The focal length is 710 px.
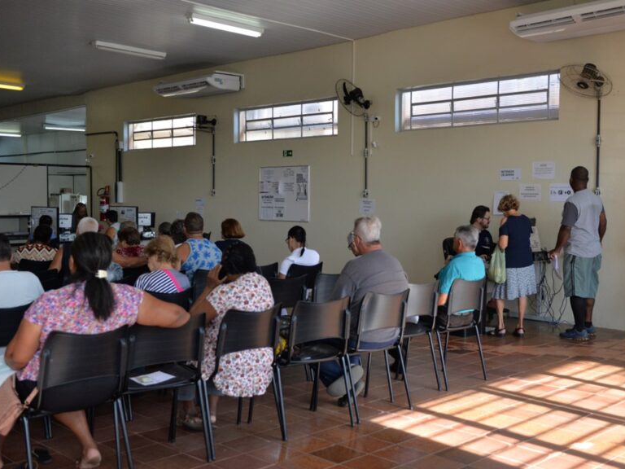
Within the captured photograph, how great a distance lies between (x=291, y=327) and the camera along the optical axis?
3712 mm

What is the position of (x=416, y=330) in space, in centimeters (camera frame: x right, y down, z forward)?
(69, 64, 472)

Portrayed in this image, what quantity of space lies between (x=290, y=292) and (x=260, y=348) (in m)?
1.36

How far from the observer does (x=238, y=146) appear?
34.7 ft

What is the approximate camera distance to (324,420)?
4.07 m

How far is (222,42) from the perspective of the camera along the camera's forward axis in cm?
924

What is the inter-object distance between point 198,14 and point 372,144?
2.60 meters

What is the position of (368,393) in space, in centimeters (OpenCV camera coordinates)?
(36, 104, 463)

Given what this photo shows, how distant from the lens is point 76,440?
12.0ft

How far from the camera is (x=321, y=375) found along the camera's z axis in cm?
443

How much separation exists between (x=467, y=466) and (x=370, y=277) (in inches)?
52.3

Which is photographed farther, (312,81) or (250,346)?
(312,81)

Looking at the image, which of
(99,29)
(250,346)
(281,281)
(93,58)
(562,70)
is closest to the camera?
(250,346)

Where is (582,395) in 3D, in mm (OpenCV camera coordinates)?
(1765, 1052, 4626)

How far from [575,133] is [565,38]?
936 millimetres

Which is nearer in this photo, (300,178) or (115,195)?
(300,178)

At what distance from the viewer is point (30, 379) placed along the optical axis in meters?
2.95

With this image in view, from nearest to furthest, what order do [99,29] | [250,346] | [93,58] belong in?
[250,346] → [99,29] → [93,58]

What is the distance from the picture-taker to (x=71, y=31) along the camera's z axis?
28.7 feet

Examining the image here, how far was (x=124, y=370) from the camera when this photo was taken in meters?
3.04

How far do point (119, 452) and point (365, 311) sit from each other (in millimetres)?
1585

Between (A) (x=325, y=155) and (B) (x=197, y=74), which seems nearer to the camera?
(A) (x=325, y=155)

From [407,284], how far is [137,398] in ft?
6.09
